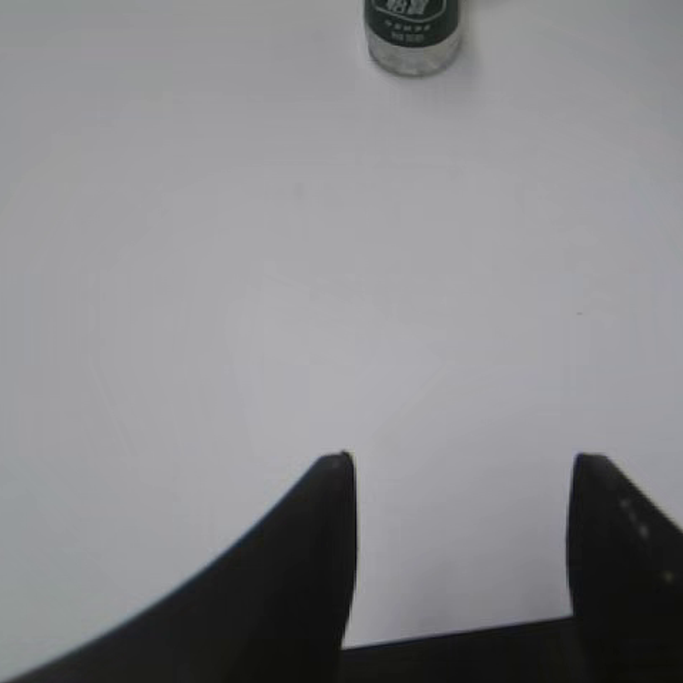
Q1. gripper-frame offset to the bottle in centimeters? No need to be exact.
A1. Left 2 centimeters, up 8 centimeters, forward 33 centimeters

